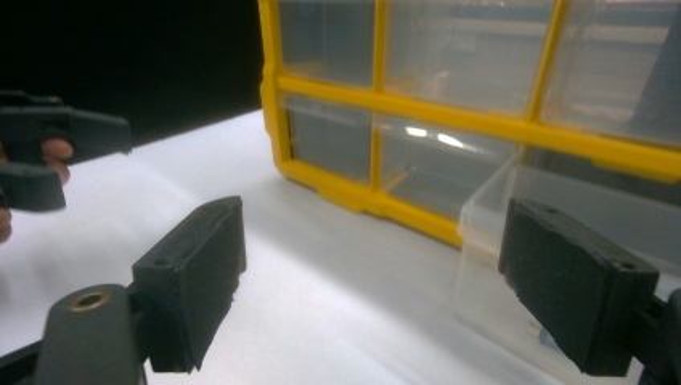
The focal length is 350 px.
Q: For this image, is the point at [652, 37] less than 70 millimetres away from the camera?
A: no
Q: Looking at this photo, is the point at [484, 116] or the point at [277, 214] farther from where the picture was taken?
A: the point at [277, 214]
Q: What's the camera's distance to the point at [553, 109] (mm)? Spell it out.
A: two hundred sixteen millimetres
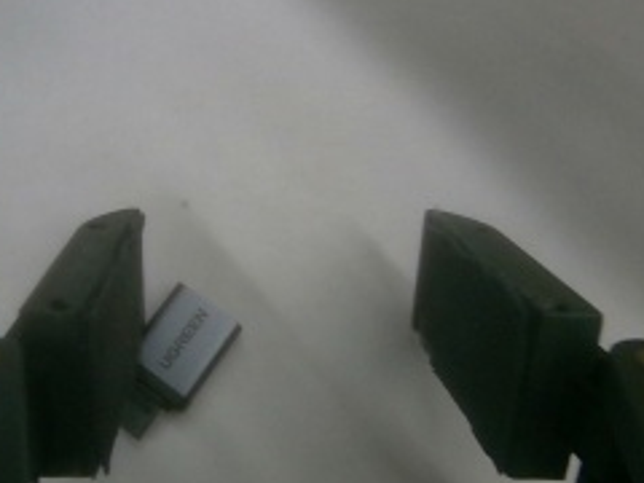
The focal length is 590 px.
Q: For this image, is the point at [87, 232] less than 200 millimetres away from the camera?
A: yes
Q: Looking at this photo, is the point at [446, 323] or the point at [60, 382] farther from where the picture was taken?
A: the point at [446, 323]
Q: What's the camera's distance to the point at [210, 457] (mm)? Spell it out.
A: one hundred four millimetres
